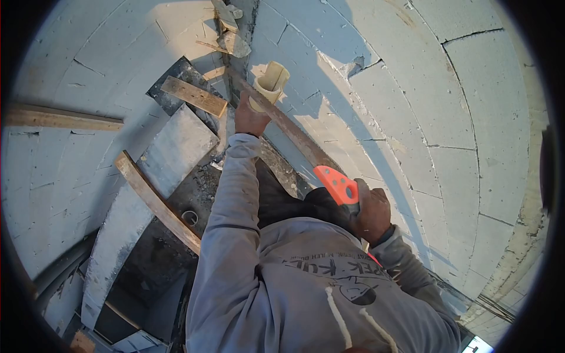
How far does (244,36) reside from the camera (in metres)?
0.765

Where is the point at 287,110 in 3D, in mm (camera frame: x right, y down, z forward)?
(72, -436, 1242)

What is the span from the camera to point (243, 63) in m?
1.118

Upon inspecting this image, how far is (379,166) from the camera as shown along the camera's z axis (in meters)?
0.826

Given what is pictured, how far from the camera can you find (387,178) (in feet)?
2.785

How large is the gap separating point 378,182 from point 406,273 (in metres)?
0.809

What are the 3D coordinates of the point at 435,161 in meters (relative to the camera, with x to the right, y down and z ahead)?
(0.558, -0.039, 0.461)

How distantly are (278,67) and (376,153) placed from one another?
652 millimetres

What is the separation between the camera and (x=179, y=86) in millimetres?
844

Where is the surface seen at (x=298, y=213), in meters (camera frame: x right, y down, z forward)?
(0.062, 0.124, 0.534)

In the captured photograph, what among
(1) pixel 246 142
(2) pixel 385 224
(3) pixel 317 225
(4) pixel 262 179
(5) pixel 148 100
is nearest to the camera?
(2) pixel 385 224

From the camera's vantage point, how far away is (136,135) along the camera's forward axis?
1039 mm

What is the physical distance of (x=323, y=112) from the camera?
900mm

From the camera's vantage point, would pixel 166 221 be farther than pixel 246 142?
Yes

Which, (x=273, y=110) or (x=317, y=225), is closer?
(x=273, y=110)

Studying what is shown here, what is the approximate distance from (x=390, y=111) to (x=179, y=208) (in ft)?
10.250

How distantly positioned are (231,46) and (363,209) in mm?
1051

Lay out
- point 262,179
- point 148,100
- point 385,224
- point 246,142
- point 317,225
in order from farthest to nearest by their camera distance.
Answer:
1. point 148,100
2. point 262,179
3. point 317,225
4. point 246,142
5. point 385,224

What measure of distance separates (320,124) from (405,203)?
701mm

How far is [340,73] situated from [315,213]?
503mm

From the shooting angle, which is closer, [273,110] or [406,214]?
[273,110]

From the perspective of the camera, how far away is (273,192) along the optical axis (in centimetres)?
59.0

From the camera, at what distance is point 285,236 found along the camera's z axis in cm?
45.7
